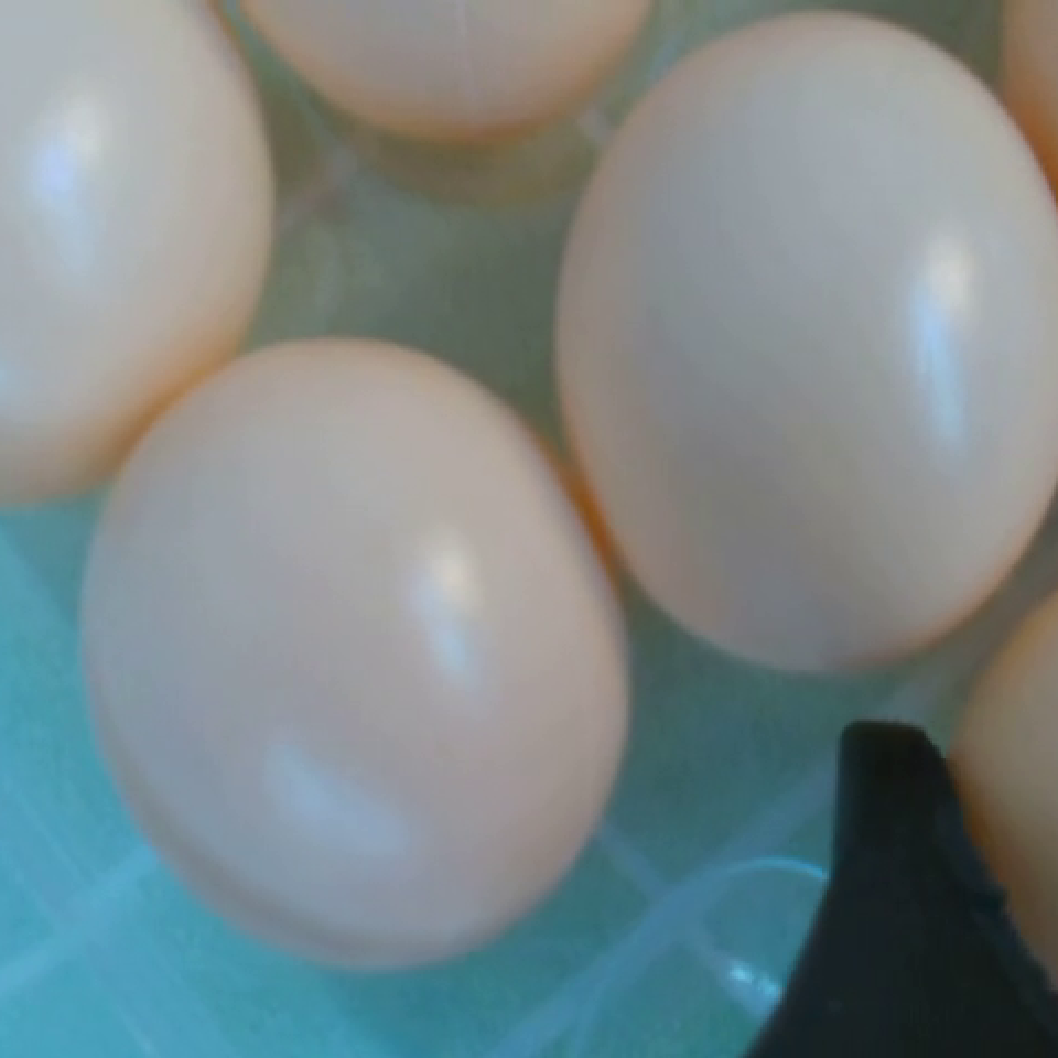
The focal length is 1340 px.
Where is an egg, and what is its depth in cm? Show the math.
Pixel: (355, 660)
Endpoints: (206, 383), (498, 932)
Apparent size = √((498 − 206)² + (932 − 383)²) = 622 px
Actual size ≈ 5.1 cm
Distance from the camera = focal length × actual size ÷ apparent size = 1340 × 5.1 ÷ 622 = 11.0 cm
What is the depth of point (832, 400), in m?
0.10
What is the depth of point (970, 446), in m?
0.10
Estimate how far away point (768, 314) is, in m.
0.10
